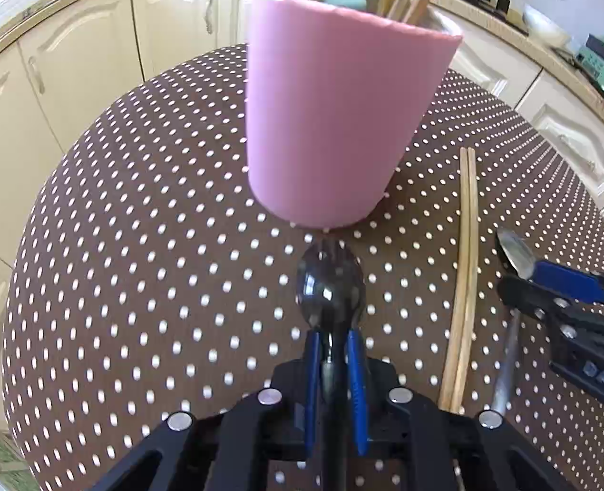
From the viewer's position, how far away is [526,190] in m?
0.187

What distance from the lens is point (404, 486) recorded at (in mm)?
46

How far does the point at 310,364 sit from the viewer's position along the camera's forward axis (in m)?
0.093

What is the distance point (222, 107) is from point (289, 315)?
14.4 cm

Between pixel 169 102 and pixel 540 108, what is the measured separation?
2.164ft

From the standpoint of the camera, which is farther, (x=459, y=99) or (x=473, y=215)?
(x=459, y=99)

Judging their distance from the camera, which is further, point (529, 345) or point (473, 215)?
point (473, 215)

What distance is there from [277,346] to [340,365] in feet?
0.085

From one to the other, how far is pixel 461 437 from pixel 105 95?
1204mm

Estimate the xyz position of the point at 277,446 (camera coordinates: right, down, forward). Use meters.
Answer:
(-0.007, 0.050, 0.061)

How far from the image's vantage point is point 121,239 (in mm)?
125

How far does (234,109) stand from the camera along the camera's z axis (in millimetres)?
178

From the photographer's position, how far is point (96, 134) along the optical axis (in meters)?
0.160

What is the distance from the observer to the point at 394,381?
0.082 metres

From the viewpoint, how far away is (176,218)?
133mm

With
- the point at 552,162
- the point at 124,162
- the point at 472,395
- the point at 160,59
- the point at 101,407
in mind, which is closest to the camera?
the point at 101,407

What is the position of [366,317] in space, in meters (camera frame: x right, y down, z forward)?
(0.028, 0.031, 0.121)

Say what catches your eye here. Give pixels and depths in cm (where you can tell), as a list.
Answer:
- pink cup (337,123)
- dark spoon (330,283): 11.3 cm
